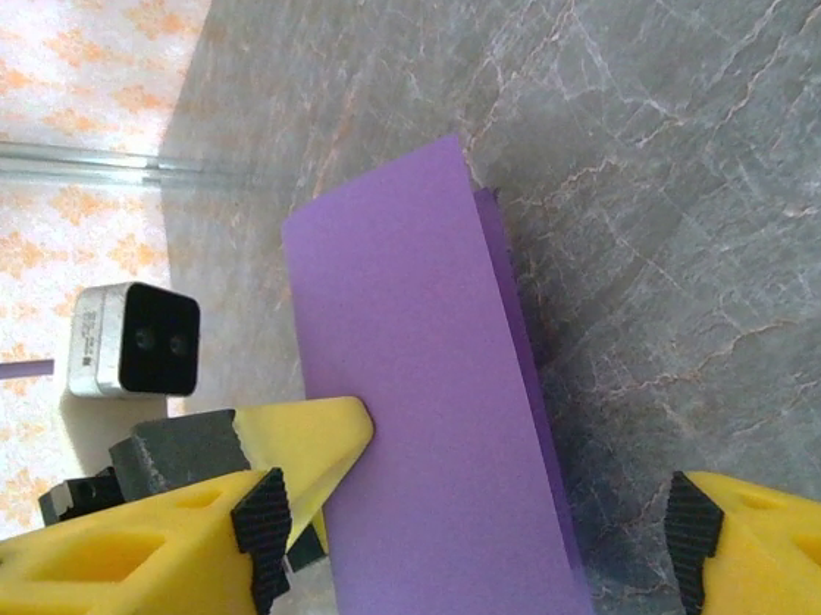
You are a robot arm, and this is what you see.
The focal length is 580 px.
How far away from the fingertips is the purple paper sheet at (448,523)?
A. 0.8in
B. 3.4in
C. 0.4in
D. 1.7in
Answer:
B
